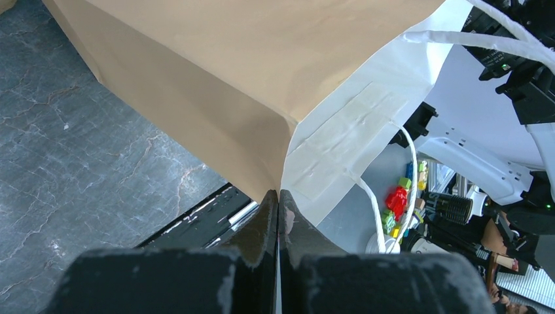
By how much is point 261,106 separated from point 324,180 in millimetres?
144

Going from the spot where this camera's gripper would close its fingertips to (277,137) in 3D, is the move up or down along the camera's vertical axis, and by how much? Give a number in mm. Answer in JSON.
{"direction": "up", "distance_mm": 27}

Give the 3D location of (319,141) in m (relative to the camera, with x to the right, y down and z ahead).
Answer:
(0.032, -0.014, 0.243)

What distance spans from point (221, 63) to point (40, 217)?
0.945 feet

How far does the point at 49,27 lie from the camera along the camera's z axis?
25.7cm

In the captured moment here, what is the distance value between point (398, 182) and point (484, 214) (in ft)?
2.533

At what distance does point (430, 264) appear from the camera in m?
0.032

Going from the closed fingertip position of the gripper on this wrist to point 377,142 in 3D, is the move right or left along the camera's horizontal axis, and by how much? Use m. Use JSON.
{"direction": "right", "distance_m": 0.091}

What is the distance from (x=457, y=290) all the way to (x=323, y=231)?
0.615 metres

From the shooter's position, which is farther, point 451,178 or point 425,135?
point 451,178

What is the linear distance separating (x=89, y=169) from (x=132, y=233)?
0.094 m

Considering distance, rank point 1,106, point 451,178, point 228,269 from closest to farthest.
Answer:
point 228,269, point 1,106, point 451,178

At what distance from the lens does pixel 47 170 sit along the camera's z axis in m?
0.276

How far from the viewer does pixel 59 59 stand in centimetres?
26.6

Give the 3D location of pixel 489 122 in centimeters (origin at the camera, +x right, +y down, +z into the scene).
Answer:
(53.0, -9.0, 71.4)

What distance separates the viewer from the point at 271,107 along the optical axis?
10.2 cm

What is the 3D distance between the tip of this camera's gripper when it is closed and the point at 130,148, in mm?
246

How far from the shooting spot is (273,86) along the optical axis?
107 mm

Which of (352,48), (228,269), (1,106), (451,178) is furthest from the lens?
(451,178)

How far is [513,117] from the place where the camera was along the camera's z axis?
0.671 metres

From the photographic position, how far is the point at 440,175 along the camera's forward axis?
1068 mm

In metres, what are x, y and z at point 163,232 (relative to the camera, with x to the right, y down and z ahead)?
(-0.156, 0.098, 0.371)

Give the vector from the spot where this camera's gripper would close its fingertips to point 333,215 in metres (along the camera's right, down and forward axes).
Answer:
(0.117, 0.111, 0.485)

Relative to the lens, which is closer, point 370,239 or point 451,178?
point 370,239

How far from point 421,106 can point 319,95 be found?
0.471 m

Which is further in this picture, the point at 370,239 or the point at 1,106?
the point at 370,239

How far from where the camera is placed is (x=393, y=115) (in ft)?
0.883
